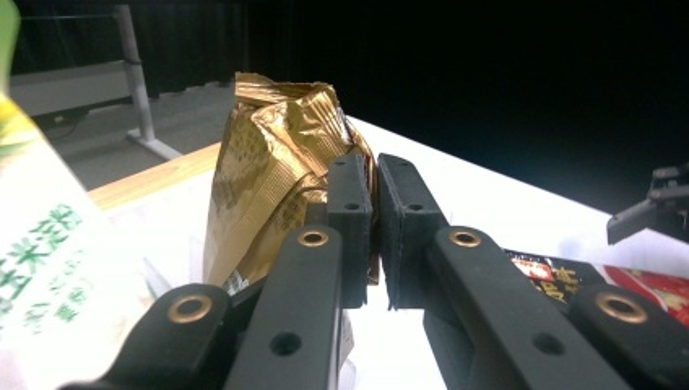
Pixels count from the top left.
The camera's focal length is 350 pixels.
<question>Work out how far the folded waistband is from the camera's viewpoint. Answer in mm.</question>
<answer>The camera can't see the folded waistband from here.</answer>
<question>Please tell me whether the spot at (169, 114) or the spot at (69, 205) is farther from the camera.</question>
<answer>Probably the spot at (169, 114).</answer>
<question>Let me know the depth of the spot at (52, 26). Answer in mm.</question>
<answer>1532 millimeters.</answer>
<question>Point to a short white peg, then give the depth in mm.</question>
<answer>I can't find the short white peg in this picture.</answer>
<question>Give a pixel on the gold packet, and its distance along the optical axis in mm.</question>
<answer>(278, 181), 117 millimeters</answer>
